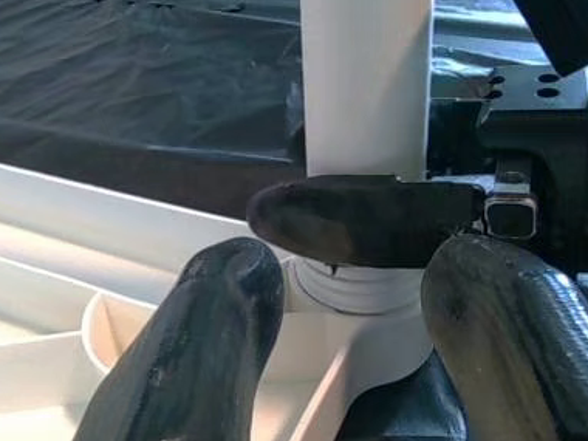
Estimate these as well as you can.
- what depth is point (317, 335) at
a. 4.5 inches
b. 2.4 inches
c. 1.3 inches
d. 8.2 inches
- d. 8.2 inches
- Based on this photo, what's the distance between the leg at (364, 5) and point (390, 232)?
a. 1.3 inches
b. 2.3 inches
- b. 2.3 inches
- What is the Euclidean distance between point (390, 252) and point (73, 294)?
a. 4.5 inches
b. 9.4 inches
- a. 4.5 inches
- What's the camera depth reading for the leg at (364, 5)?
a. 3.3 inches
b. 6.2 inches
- b. 6.2 inches
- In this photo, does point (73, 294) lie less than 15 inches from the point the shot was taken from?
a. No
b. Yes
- b. Yes
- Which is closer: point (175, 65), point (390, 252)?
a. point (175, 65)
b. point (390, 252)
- b. point (390, 252)
